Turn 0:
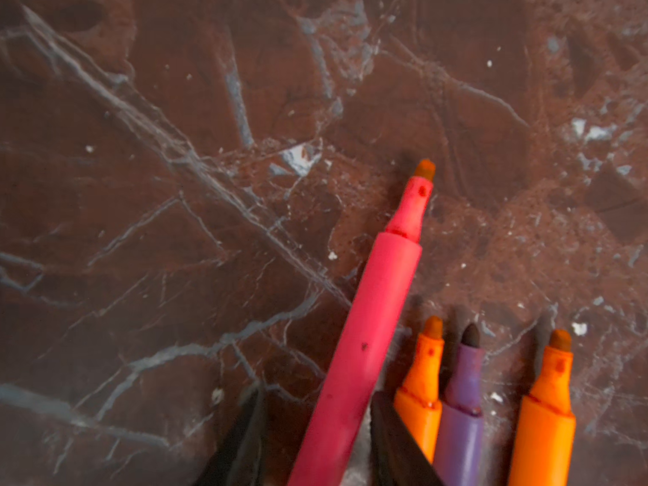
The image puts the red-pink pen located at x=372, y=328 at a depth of 86 mm.
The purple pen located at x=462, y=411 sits 94 mm from the camera.
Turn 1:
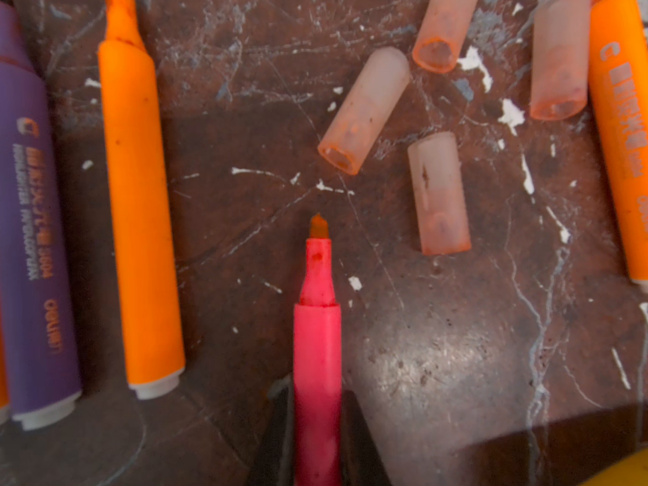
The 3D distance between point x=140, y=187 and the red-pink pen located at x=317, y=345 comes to 67 mm.
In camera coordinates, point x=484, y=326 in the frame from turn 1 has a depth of 105 mm.
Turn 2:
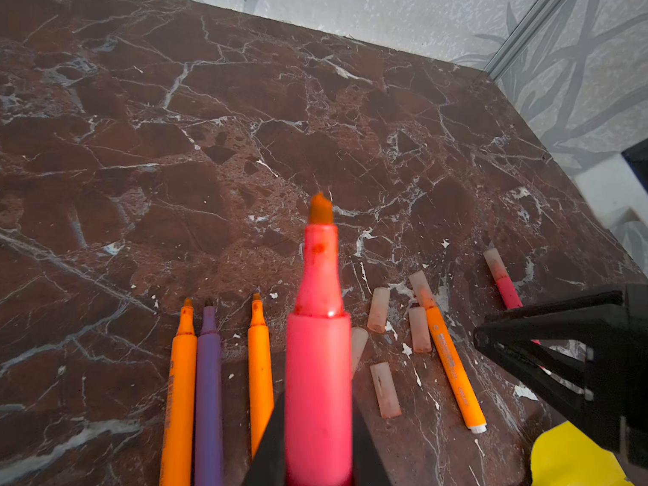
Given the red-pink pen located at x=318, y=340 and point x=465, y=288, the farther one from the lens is point x=465, y=288.
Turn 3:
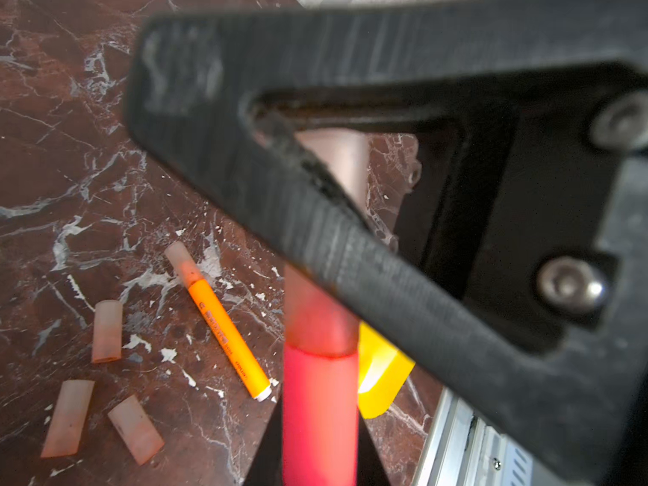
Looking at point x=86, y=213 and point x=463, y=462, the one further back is point x=463, y=462.
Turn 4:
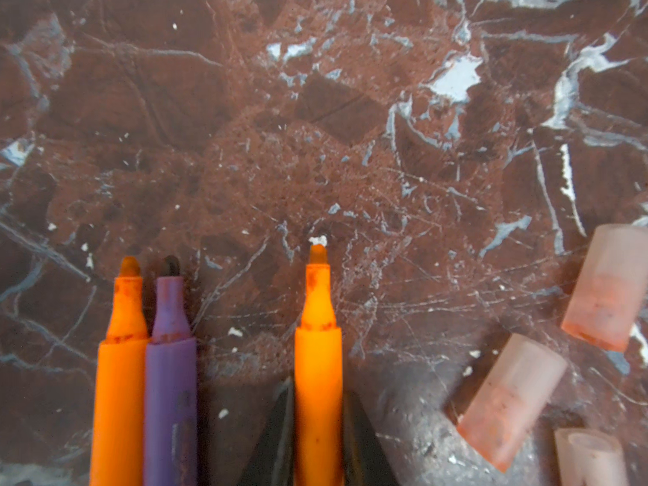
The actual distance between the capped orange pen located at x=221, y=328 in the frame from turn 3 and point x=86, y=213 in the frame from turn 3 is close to 133 mm.
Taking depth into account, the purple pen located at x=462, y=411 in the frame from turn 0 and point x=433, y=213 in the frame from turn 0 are 62 mm apart.
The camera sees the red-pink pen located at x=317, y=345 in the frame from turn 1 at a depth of 81 mm.
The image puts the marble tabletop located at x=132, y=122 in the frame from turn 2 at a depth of 269 mm.
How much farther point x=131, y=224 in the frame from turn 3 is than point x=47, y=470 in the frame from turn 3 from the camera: 76 mm.
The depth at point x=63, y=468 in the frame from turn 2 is 150 mm.
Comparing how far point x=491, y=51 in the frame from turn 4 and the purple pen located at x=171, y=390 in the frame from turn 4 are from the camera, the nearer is the purple pen located at x=171, y=390 in the frame from turn 4.
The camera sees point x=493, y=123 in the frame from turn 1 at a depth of 109 mm.
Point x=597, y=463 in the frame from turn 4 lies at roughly 84 mm from the camera.
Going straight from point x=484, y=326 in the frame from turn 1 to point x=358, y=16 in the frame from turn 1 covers 114 mm.
